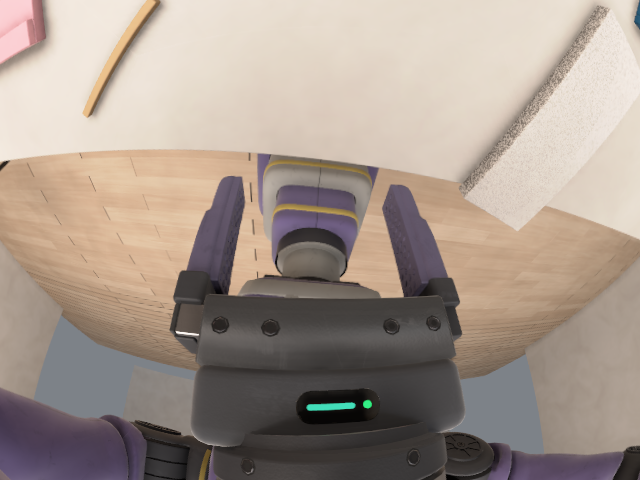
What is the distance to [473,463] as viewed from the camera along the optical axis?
0.573ft

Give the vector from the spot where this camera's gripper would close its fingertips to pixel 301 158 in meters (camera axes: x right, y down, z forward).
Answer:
(-0.032, -0.125, 0.349)

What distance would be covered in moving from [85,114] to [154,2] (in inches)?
5.71

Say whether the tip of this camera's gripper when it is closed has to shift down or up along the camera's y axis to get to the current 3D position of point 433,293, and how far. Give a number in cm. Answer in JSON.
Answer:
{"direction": "down", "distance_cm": 4.1}

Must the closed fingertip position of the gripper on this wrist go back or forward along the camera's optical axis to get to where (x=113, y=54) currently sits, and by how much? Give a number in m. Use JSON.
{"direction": "forward", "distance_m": 0.024}

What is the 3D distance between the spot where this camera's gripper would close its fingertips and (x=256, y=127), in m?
0.144

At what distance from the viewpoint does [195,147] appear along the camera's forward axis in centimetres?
24.6

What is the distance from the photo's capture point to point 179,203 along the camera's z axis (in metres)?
1.300

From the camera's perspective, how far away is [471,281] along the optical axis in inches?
71.31

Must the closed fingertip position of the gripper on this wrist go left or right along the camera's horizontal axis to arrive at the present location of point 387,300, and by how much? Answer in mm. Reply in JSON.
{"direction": "right", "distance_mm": 21}

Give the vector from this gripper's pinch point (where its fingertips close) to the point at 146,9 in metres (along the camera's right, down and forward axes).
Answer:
(-0.137, -0.161, 0.001)

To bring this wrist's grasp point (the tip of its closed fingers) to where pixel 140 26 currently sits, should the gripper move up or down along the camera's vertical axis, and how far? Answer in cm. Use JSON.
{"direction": "up", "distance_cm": 15.6}

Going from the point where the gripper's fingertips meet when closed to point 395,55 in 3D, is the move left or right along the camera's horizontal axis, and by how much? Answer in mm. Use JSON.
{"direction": "right", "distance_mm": 62}

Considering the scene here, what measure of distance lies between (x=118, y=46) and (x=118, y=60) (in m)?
0.016

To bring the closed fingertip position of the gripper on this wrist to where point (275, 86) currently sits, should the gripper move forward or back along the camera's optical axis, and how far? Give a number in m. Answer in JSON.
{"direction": "forward", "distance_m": 0.075}

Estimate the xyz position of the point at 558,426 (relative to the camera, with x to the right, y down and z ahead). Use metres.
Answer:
(3.519, 2.751, 2.205)

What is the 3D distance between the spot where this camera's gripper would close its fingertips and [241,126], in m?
0.150

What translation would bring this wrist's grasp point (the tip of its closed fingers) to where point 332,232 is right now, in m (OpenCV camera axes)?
(0.021, 0.011, 0.301)

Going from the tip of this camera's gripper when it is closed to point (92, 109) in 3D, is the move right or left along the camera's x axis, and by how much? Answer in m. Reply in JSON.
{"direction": "left", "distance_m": 0.237}
